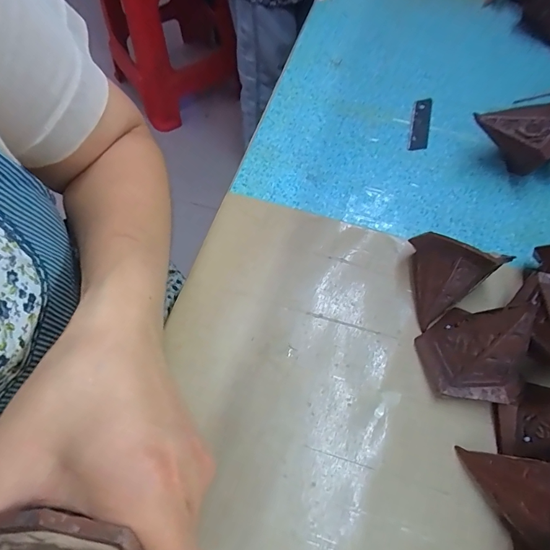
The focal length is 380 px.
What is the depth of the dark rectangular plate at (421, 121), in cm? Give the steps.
Edge pixels: (423, 99), (416, 150)
Real size ~ 5.0 cm
Size in the image = sqrt((423 - 416)**2 + (150 - 99)**2) = 51 px
Depth = focal length * real size / size in the image = 380 * 5.0 / 51 = 37.3 cm
